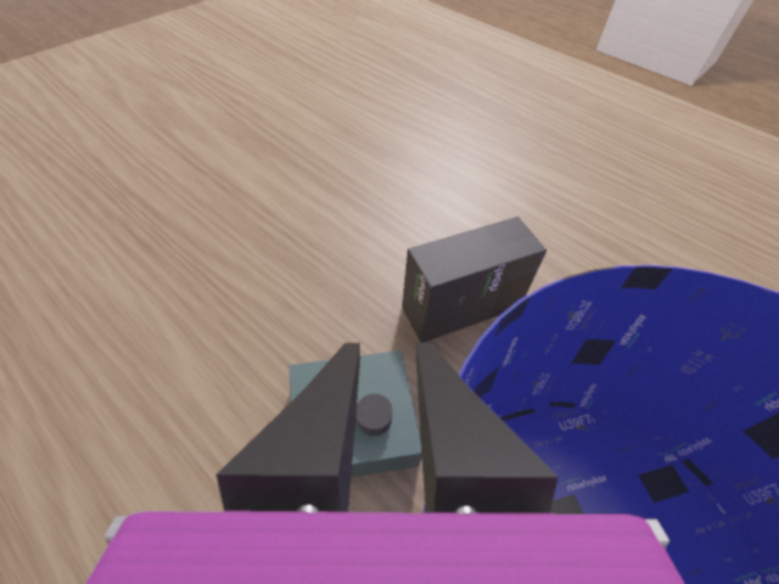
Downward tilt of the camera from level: 53 degrees
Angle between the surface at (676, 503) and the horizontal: 0 degrees
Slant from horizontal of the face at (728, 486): 83 degrees
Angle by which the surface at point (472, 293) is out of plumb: 0 degrees
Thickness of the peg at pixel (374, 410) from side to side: 1in
